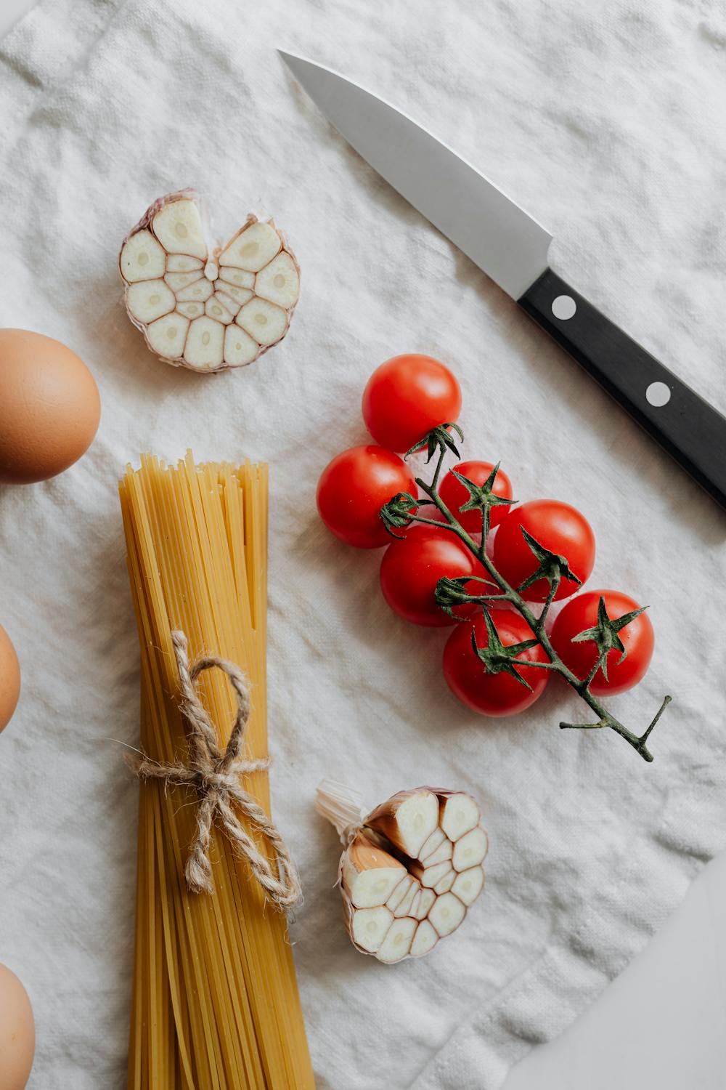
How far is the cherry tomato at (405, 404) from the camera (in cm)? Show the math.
Endpoints: (404, 354), (404, 454)
Actual span ≈ 2.8 cm
Apparent span = 454 - 354 = 100 px
Focal length ≈ 1880 px
Distance from the camera = focal length · actual span / apparent span = 1880 · 2.8 / 100 = 52.6 cm
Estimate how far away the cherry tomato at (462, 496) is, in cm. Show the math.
Endpoints: (454, 466), (499, 522)
Actual span ≈ 2.0 cm
Apparent span = √((499 - 454)² + (522 - 466)²) = 72 px
Distance from the camera = focal length · actual span / apparent span = 1880 · 2.0 / 72 = 52.2 cm
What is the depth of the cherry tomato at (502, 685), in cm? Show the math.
Endpoints: (495, 607), (495, 717)
Actual span ≈ 3.1 cm
Apparent span = 717 - 607 = 110 px
Distance from the camera = focal length · actual span / apparent span = 1880 · 3.1 / 110 = 53.0 cm
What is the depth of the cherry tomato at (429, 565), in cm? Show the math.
Endpoints: (454, 534), (398, 616)
Actual span ≈ 2.8 cm
Apparent span = √((454 - 398)² + (616 - 534)²) = 99 px
Distance from the camera = focal length · actual span / apparent span = 1880 · 2.8 / 99 = 53.2 cm
